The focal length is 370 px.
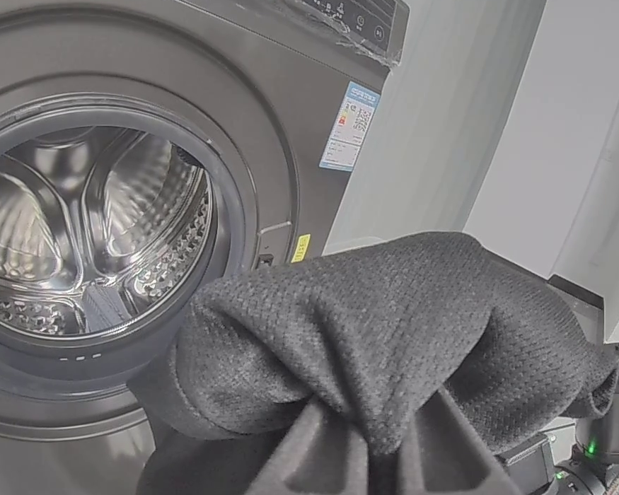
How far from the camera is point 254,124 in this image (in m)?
0.362

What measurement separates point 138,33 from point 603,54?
2.794m

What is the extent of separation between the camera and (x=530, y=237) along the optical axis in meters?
2.265

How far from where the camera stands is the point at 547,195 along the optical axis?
7.044 ft

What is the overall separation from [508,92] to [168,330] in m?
2.411

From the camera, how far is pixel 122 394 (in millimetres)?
436

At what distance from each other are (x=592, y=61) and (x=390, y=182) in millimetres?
1798

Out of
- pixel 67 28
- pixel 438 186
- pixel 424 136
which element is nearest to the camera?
pixel 67 28

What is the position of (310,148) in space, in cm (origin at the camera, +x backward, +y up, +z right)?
(-41.7, 11.3, -0.1)

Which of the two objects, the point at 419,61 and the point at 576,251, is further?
the point at 576,251

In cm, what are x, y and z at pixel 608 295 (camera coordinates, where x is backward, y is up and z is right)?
(-206.1, -44.0, 201.2)

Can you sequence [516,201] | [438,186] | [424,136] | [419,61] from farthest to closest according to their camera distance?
[516,201], [438,186], [424,136], [419,61]

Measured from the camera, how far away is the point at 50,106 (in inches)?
9.28

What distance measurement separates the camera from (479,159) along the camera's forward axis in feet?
7.096

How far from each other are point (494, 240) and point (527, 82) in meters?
1.164

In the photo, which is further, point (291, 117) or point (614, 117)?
point (614, 117)

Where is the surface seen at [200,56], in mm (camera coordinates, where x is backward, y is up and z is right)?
(-288, 159, -100)

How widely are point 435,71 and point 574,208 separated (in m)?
1.490

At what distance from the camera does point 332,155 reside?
1.469 ft

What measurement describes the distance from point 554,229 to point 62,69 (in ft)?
8.718

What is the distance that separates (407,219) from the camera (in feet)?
6.149

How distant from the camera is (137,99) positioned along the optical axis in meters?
0.280
